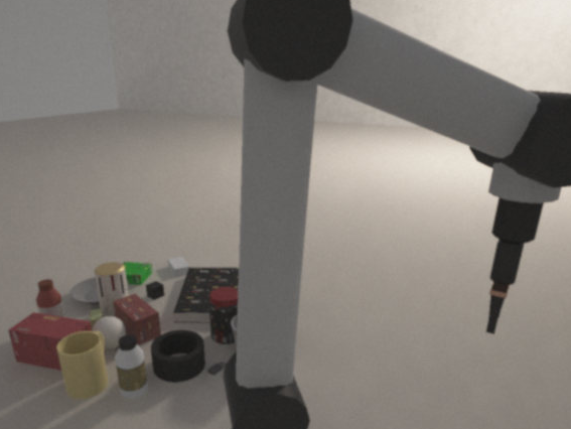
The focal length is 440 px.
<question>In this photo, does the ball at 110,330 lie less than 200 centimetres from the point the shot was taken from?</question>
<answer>Yes</answer>
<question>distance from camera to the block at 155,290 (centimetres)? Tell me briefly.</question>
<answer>Depth: 106.7 centimetres.</answer>
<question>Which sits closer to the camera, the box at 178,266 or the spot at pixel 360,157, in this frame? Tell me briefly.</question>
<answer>It's the box at 178,266.</answer>
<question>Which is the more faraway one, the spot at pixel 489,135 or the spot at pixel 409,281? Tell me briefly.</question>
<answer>The spot at pixel 409,281 is the farther one.</answer>
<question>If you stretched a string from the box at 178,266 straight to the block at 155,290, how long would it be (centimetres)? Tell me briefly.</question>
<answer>Around 15.0 centimetres.</answer>
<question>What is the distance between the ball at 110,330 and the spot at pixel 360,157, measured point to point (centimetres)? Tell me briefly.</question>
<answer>They're about 217.0 centimetres apart.</answer>
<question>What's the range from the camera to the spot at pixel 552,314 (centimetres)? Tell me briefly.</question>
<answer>About 105.8 centimetres.</answer>
